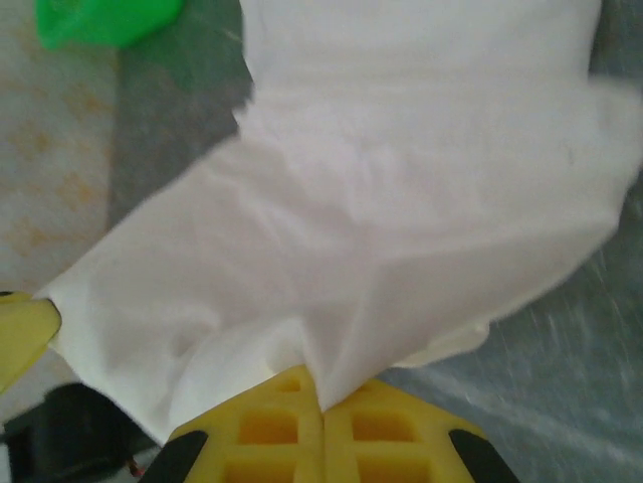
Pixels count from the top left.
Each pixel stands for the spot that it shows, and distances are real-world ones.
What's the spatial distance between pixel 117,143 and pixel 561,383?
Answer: 62.0 centimetres
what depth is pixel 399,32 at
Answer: 22.8 centimetres
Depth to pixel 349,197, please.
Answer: 23.3 centimetres
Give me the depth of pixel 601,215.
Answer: 16.7 centimetres
